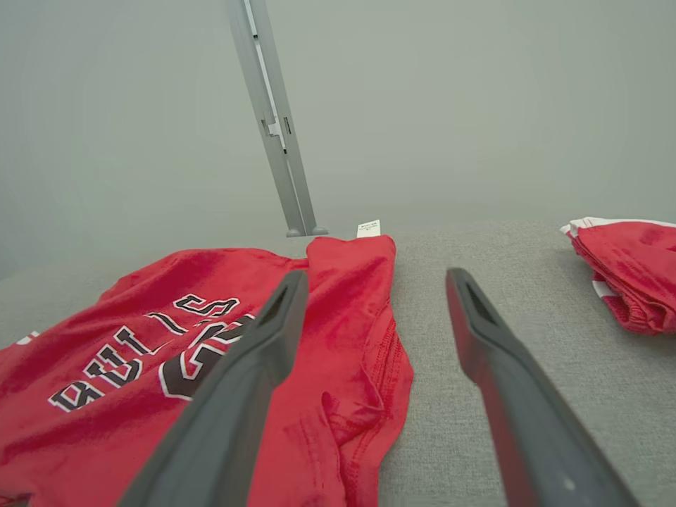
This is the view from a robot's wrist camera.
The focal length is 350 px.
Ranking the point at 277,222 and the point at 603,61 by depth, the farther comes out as the point at 277,222.
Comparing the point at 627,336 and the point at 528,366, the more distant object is the point at 627,336.
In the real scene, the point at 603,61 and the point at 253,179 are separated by 76.3cm, point to point.
